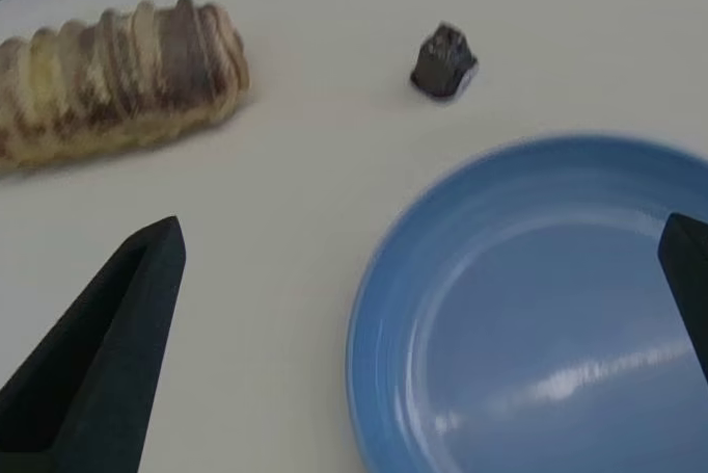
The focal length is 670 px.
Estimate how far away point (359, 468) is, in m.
0.278
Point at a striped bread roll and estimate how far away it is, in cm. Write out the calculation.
Location: (104, 87)
Opposite edges: (77, 22), (109, 151)
Span in the image = √((109 - 77)² + (151 - 22)²) = 133 px
Real span ≈ 6.5 cm
Distance from the camera = focal length · real span / span in the image = 670 · 6.5 / 133 = 32.7 cm
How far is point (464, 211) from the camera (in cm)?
29.8
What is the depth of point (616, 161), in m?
0.296
